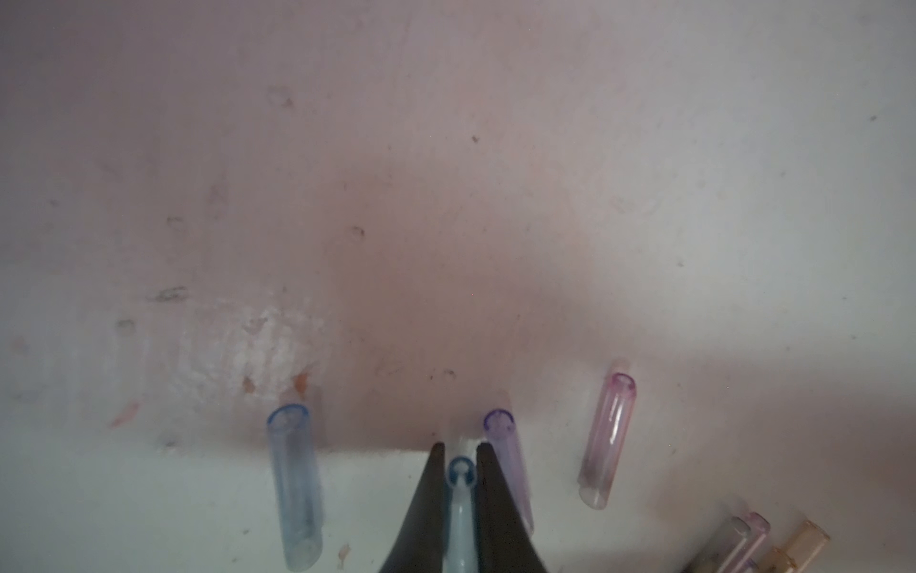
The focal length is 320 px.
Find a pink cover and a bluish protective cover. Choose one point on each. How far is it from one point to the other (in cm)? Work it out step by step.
Pink cover: pixel (609, 439), depth ≈ 11.7 cm
Bluish protective cover: pixel (462, 478), depth ≈ 9.4 cm
Gap across the image ≈ 5.4 cm
Depth gap = 11.7 - 9.4 = 2.3 cm
Straight-line distance = sqrt(gap across the image^2 + depth gap^2) = sqrt(5.4^2 + 2.3^2) = 5.9 cm
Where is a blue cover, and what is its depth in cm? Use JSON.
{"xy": [294, 486], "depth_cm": 9.3}
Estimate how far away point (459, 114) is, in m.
0.073
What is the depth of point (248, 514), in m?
0.093
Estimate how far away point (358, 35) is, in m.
0.065
